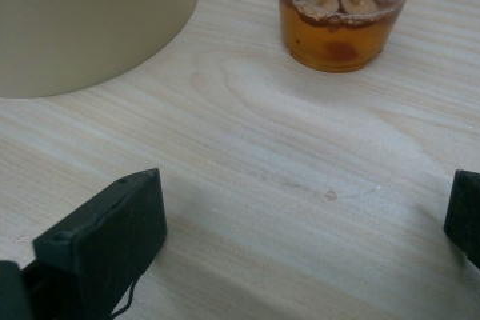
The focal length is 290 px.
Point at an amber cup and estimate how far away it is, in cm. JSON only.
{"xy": [340, 31], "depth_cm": 10.7}
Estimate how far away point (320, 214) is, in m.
0.098
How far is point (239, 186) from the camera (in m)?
0.103
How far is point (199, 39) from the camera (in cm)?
13.6
